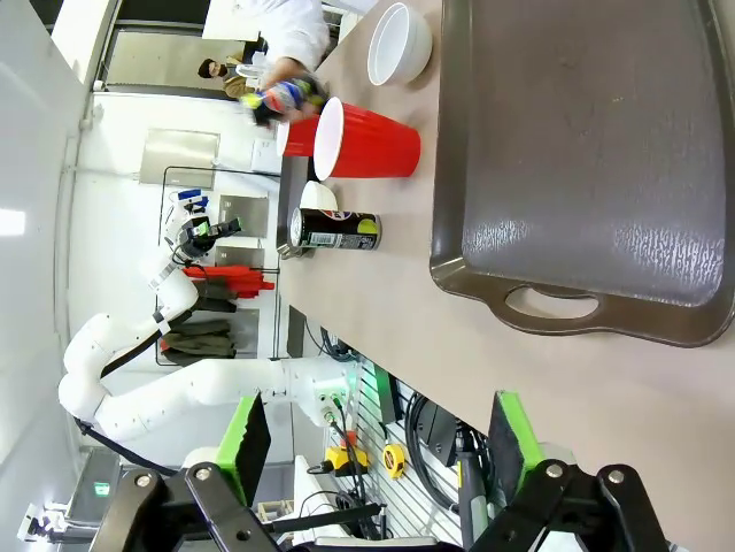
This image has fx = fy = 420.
Query: Across the image, toward the red cup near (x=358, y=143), which way does the tray near (x=586, y=144) need to go? Left or right?
a) left
b) right
Result: a) left
Query: On the image's horizontal axis, does the tray near (x=586, y=144) fall left or right of the bowl near (x=386, y=54)?
a) right
b) left
Result: a) right
Query: When the bowl near (x=386, y=54) is the comparison point, does the tray near (x=586, y=144) sit farther from the camera or closer to it?
a) farther
b) closer
Result: b) closer
Query: quick depth q: does the tray near (x=586, y=144) need to go farther from the cam or closer to the cam to get to the red cup?
a) closer
b) farther
Result: b) farther
